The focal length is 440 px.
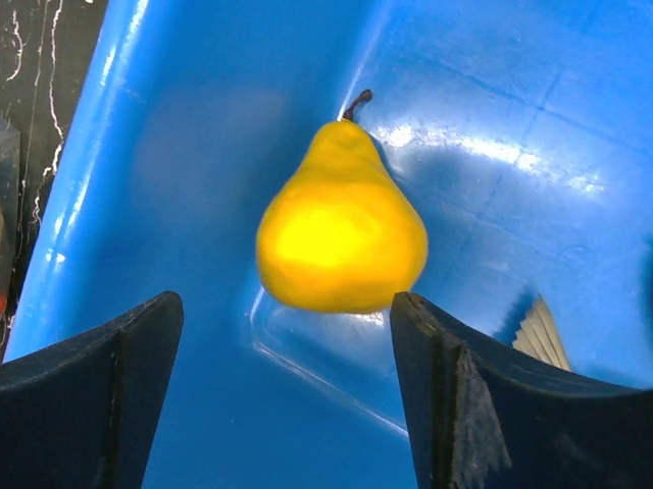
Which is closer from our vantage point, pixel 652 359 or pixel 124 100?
pixel 124 100

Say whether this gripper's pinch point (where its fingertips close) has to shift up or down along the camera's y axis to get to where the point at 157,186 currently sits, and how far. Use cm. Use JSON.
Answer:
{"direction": "up", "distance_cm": 3.7}

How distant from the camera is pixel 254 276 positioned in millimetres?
238

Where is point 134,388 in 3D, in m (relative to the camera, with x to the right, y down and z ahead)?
(-0.047, 0.035, 0.105)

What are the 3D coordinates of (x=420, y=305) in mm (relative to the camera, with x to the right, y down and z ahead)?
(27, 18, 129)

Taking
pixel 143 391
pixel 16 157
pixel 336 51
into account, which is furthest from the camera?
pixel 16 157

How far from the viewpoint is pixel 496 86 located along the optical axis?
0.202m

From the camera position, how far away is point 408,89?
21.0 cm

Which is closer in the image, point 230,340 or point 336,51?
point 336,51

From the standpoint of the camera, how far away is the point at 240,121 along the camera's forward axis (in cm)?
15.9

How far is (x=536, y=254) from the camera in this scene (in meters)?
0.208

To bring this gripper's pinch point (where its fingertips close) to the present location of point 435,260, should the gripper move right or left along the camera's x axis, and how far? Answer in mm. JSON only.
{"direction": "right", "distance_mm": 67}

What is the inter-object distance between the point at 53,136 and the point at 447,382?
27.0 cm

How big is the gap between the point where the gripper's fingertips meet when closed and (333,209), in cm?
3.6

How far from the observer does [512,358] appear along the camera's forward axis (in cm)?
8.9

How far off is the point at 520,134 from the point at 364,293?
108 mm

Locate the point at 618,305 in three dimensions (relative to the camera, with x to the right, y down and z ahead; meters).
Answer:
(0.132, 0.028, 0.203)

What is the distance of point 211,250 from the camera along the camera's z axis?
18.7 cm

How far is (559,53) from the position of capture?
0.638 feet

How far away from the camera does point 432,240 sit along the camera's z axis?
218 millimetres

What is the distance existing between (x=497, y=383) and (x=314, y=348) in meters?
0.177

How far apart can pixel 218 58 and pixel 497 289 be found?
6.33 inches

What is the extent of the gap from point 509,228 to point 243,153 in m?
0.127

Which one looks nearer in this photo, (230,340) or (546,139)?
(546,139)

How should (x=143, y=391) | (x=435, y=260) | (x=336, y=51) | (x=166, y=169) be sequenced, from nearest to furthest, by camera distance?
(x=143, y=391), (x=166, y=169), (x=336, y=51), (x=435, y=260)

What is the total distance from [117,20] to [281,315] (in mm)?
169

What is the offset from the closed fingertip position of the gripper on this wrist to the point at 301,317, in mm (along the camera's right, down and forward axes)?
(0, 21, 94)
